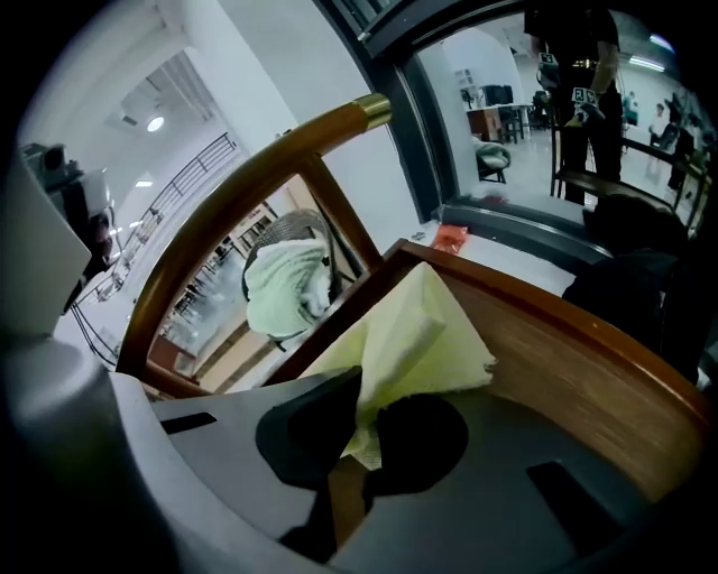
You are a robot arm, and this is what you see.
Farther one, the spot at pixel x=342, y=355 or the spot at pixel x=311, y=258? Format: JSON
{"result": "spot at pixel x=311, y=258"}
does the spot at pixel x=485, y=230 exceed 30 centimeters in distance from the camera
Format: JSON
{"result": true}
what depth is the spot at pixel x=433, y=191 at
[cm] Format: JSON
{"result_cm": 58.3}
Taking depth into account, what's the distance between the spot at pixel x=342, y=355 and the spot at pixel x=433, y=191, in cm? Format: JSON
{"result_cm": 68.0}
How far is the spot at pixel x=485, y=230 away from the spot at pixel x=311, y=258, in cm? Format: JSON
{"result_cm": 62.3}
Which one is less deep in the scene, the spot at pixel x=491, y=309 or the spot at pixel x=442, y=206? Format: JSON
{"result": "spot at pixel x=491, y=309"}
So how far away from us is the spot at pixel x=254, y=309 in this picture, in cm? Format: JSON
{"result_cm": 59.2}
